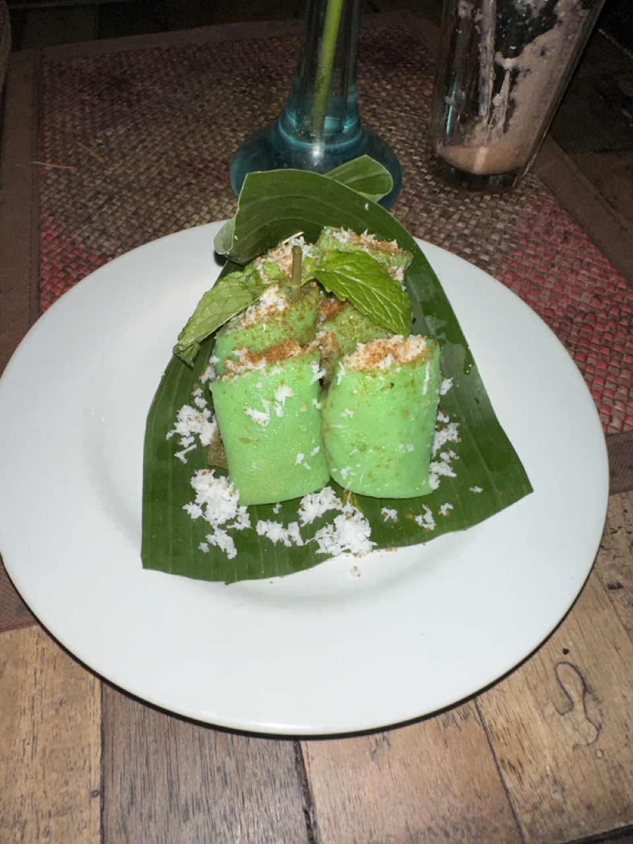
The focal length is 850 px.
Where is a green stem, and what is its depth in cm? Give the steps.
Pixel: (295, 274)
Endpoints: (295, 301), (296, 246)
Size in pixels = √((296 − 295)² + (301 − 246)²) = 55 px
Real size ≈ 2.2 cm
Depth = focal length × real size ÷ size in pixels = 850 × 2.2 ÷ 55 = 34.0 cm
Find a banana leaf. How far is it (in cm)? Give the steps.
Pixel: (391, 521)
Endpoints: (273, 575), (391, 217)
Size in pixels = √((391 − 273)² + (575 − 217)²) = 377 px
Real size ≈ 14.6 cm
Depth = focal length × real size ÷ size in pixels = 850 × 14.6 ÷ 377 = 32.9 cm
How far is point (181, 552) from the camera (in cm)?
29.8
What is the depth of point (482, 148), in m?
0.44
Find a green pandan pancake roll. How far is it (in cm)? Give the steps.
Pixel: (383, 417)
Endpoints: (370, 494), (397, 336)
Size in pixels = √((397 − 370)² + (494 − 336)²) = 160 px
Real size ≈ 6.1 cm
Depth = focal length × real size ÷ size in pixels = 850 × 6.1 ÷ 160 = 32.4 cm
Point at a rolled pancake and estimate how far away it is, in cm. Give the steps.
Pixel: (271, 424)
Endpoints: (270, 349), (275, 501)
Size in pixels = √((275 − 270)² + (501 − 349)²) = 152 px
Real size ≈ 5.7 cm
Depth = focal length × real size ÷ size in pixels = 850 × 5.7 ÷ 152 = 31.9 cm
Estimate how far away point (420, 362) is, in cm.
31.7
